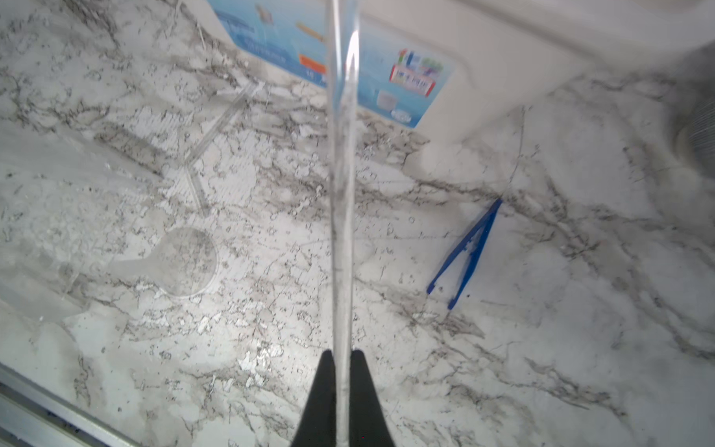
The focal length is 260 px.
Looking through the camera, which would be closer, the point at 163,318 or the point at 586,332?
the point at 163,318

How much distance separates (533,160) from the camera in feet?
0.873

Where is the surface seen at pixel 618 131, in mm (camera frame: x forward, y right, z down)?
(274, 258, -86)

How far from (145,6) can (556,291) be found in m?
0.482

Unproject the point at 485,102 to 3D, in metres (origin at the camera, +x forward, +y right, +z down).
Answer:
(0.160, 0.076, -0.068)

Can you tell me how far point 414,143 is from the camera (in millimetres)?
259

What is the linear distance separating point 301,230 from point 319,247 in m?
0.022

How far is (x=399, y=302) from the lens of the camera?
0.816ft

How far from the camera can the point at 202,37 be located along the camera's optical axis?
0.253 m

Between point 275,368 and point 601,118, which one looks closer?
point 275,368

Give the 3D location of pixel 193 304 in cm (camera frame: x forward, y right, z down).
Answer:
(23.6, -15.1, 6.9)

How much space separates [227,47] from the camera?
253 mm

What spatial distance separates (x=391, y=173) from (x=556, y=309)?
193 millimetres

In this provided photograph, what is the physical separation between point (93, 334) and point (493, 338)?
14.28 inches

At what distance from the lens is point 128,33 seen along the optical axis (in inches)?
9.77

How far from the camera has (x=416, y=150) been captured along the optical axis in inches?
10.20

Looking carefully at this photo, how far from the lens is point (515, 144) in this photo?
10.47 inches

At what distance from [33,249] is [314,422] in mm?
335

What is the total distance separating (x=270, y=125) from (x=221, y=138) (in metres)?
0.049

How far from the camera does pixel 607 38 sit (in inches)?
3.67

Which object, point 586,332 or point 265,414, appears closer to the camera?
point 265,414
